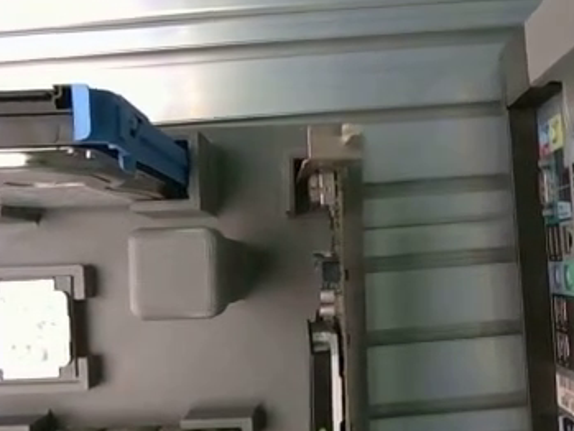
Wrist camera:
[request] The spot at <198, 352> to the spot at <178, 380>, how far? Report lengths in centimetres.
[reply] 1.8
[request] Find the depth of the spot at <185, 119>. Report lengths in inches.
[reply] 14.1
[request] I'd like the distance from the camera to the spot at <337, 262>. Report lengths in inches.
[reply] 10.4
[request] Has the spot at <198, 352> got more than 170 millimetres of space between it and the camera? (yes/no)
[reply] Yes
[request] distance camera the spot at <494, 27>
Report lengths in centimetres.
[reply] 34.8
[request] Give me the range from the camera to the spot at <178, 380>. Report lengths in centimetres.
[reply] 34.1
